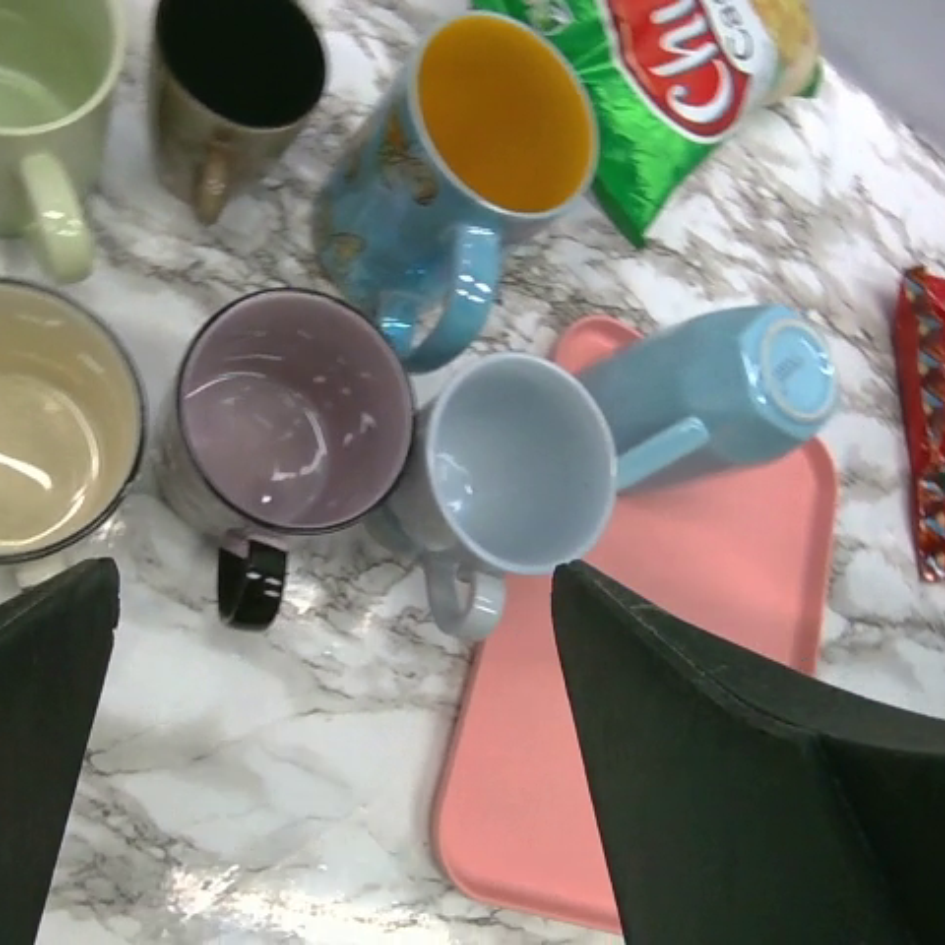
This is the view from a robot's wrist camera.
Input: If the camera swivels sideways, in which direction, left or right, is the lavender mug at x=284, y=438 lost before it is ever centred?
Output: right
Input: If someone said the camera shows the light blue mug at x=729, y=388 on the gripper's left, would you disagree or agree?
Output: disagree
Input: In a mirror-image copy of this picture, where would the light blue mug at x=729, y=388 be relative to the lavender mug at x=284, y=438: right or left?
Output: left
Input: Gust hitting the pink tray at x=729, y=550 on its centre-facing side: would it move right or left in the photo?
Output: right
